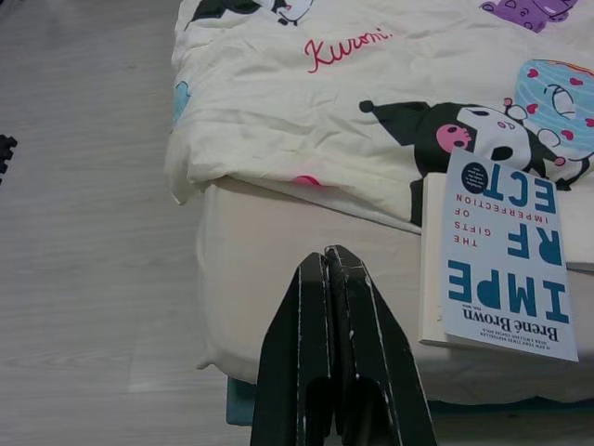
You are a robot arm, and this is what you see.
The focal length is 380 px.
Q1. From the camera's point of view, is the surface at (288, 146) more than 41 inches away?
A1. nope

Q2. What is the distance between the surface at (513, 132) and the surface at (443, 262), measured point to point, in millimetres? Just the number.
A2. 186

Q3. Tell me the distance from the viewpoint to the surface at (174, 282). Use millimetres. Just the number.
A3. 852

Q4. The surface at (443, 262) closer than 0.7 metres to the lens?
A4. yep

